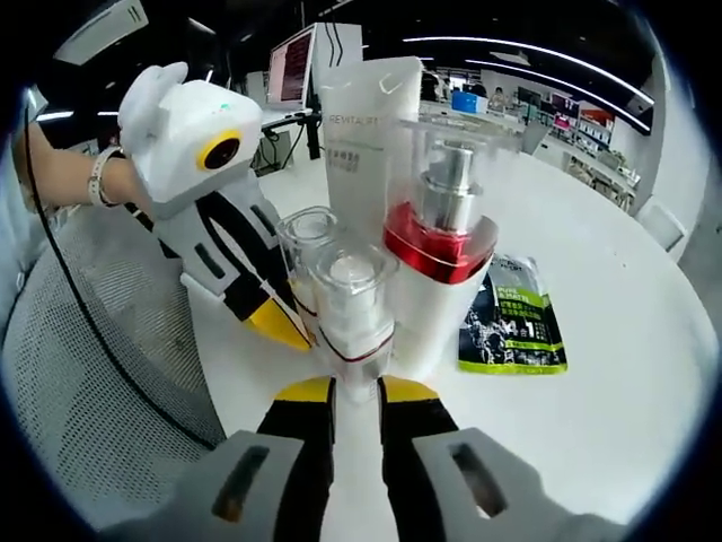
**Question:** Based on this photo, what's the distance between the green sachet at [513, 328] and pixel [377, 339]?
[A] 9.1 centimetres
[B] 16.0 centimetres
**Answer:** B

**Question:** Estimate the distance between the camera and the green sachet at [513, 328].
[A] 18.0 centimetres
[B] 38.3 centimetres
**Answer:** A

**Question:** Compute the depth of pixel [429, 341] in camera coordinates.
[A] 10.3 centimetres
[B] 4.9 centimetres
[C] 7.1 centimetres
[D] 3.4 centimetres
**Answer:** A

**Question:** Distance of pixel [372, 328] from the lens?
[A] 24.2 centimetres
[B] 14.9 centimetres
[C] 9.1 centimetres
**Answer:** C

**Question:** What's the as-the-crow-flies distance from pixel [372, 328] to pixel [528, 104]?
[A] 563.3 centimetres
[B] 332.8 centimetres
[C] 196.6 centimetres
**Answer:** A

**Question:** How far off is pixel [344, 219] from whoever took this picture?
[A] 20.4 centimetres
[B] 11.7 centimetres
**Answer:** B

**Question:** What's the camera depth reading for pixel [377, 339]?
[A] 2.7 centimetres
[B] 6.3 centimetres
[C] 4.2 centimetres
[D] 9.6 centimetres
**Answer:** D

